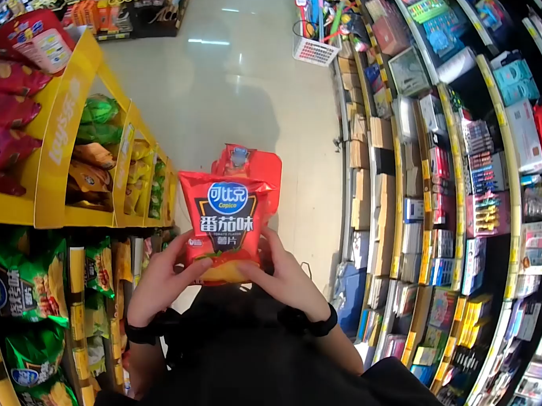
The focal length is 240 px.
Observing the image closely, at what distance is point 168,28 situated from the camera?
1.453m

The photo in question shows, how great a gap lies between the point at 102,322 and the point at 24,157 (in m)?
0.438

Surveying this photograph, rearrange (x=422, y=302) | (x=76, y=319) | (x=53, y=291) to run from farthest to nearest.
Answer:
(x=422, y=302), (x=76, y=319), (x=53, y=291)

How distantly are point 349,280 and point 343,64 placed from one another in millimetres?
1656

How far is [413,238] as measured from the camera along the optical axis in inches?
43.57

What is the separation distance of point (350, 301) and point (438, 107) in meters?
1.282

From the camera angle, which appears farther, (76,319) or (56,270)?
(76,319)

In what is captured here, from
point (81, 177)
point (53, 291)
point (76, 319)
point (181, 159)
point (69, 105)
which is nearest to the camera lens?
point (53, 291)

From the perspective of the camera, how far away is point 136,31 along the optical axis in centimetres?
140.7

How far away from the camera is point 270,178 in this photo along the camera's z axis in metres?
1.091

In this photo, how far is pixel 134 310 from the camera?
0.285 m

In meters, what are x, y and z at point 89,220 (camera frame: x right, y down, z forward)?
(-0.366, 0.041, 0.395)

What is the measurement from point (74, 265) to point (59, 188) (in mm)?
152

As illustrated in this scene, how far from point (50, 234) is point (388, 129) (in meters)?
1.692

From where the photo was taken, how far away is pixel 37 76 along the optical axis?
0.792 ft

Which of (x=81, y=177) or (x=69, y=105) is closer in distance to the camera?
(x=69, y=105)

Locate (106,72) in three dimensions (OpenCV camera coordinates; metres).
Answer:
(-0.333, -0.272, 0.363)

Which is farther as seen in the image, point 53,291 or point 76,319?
point 76,319

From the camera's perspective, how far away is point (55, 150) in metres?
0.253

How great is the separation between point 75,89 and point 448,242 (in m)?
1.384

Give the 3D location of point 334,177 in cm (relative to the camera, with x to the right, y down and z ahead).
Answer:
(47.0, -18.3, 175.7)

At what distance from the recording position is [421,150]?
3.314 feet

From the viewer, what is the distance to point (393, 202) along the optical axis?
132.9cm
